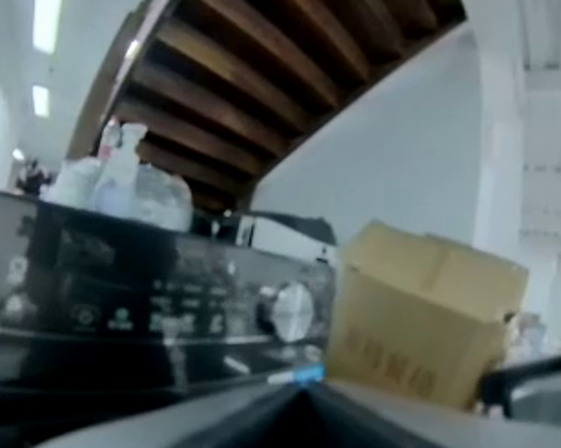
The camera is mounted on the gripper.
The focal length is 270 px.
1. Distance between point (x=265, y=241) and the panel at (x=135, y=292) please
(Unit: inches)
~44.8 inches
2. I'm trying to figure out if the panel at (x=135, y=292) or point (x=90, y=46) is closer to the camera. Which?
the panel at (x=135, y=292)
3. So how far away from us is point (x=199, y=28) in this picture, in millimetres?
~1262 millimetres
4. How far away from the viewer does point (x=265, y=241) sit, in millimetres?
~1329 millimetres
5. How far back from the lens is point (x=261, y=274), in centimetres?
~27.2 centimetres
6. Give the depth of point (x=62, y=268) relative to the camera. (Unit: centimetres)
~16.2 centimetres
